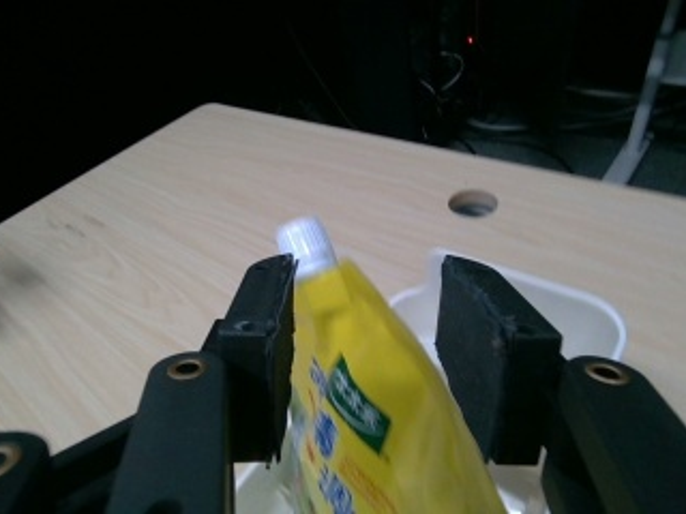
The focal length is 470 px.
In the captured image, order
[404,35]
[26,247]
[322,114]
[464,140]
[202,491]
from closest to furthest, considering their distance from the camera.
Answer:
1. [202,491]
2. [26,247]
3. [404,35]
4. [322,114]
5. [464,140]

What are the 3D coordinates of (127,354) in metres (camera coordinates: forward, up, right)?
(0.408, -0.088, -0.194)

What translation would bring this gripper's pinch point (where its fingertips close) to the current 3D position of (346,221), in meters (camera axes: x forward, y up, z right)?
(0.383, 0.046, 0.000)

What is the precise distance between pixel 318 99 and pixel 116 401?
1511mm

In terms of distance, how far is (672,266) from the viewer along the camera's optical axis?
0.386 meters

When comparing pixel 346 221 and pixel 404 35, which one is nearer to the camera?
pixel 346 221

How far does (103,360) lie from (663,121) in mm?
2049

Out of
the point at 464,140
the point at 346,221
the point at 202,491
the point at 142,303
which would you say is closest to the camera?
the point at 202,491

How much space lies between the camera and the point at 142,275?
485 millimetres

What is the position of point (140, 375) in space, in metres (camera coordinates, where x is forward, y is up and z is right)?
(0.386, -0.101, -0.173)

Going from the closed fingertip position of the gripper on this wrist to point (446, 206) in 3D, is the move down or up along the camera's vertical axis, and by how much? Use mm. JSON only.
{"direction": "up", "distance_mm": 61}

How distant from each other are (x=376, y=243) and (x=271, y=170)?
0.208 meters

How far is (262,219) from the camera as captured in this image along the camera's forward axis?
20.53 inches

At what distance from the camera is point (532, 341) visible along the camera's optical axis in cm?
7.2

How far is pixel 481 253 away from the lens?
0.430m

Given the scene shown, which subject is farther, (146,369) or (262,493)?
(146,369)

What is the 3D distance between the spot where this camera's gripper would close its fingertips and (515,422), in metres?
0.047

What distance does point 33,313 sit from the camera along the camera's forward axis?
18.49 inches

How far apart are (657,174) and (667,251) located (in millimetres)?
1434

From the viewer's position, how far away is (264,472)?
0.270 meters

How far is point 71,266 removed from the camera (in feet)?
1.701

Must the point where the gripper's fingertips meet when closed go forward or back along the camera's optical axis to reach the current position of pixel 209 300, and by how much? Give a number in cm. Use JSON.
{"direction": "forward", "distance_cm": 32.8}

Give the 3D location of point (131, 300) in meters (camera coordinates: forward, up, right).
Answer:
(0.458, -0.044, -0.213)

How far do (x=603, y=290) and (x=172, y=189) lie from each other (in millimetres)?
503

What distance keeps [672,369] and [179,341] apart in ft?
1.243

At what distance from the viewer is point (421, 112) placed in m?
1.654
